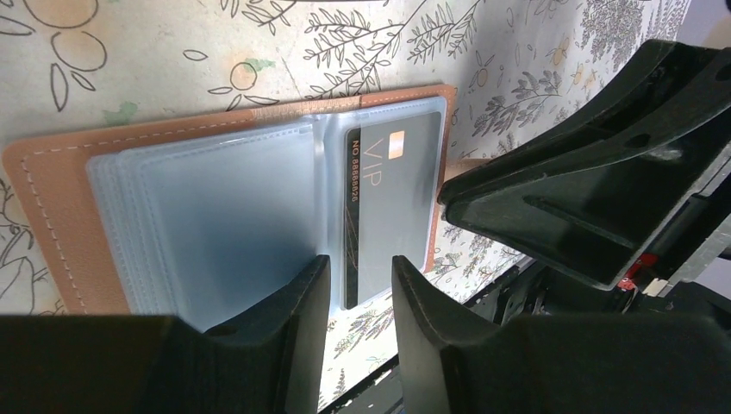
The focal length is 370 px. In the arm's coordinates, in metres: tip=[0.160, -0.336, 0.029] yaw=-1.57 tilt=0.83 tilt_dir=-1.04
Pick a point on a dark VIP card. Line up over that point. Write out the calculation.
Dark VIP card: pixel (391, 148)
Spot straight below the gripper: (344, 246)
Gap right in the image ≈ 0.027 m
Gap up in the image ≈ 0.037 m
Image right, in the arm's axes = (cos(yaw), sin(yaw)) = (cos(-1.57), sin(-1.57)) = (0.001, -1.000)
Image up, in the arm's axes = (-sin(yaw), cos(yaw)) = (1.000, 0.001)
Move = gap right × image right + gap up × image up = 0.027 × (0.001, -1.000) + 0.037 × (1.000, 0.001) = (0.037, -0.027) m
Target = tip + move = (0.160, -0.336) + (0.037, -0.027) = (0.197, -0.363) m
Length of the move = √(0.037² + (-0.027)²) = 0.046 m
Lined up before moving (within 0.02 m)? 0.046 ≥ 0.02, so no
